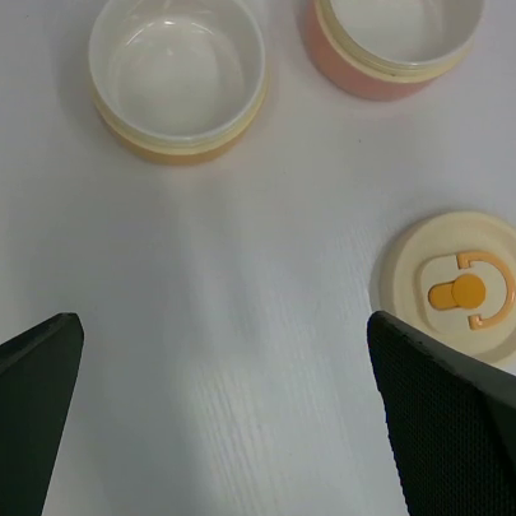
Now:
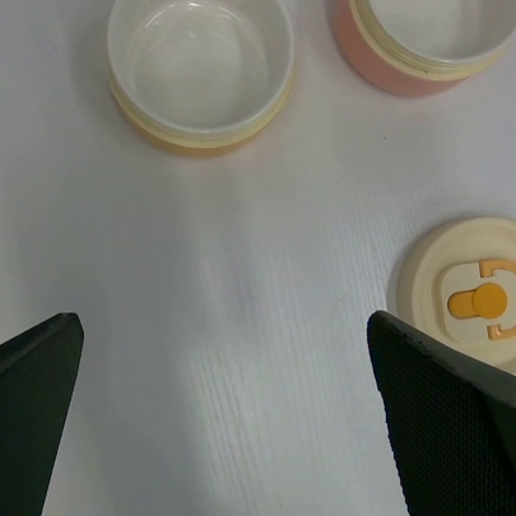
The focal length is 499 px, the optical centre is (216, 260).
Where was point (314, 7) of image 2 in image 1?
[285, 20]
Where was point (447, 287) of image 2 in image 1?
[427, 279]
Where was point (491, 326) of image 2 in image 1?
[471, 316]
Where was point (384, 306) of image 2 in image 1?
[368, 302]
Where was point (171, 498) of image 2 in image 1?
[167, 499]
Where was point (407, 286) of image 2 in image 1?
[387, 280]
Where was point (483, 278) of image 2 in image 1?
[461, 269]
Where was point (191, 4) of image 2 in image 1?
[167, 22]
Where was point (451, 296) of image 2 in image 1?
[431, 288]
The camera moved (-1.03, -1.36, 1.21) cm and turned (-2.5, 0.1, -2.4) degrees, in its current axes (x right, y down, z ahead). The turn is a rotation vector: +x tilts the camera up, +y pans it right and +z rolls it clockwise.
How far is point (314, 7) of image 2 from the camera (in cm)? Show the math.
Same point in image 1: (285, 20)
Lens distortion: small
Corrected for the turn = (285, 20) rotated by (2.5, -0.1, 2.4) degrees = (296, -4)
Disparity in x = 296 - 314 = -18 px
Pixels from centre = 296 - 216 = 80 px
Depth = (focal length · move right - pixels from centre · move ahead) / disparity = (499 · (-1.03) - 80 · 1.21) / (-18) = (-513.97 - 96.8) / (-18) = -610.77 / (-18) = 33.9 cm
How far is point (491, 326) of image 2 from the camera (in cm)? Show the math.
Same point in image 1: (471, 316)
Lens distortion: small
Corrected for the turn = (471, 316) rotated by (2.5, -0.1, 2.4) degrees = (467, 305)
Disparity in x = 467 - 491 = -24 px
Pixels from centre = 467 - 216 = 251 px
Depth = (focal length · move right - pixels from centre · move ahead) / disparity = (499 · (-1.03) - 251 · 1.21) / (-24) = (-513.97 - 303.71) / (-24) = -817.68 / (-24) = 34.1 cm
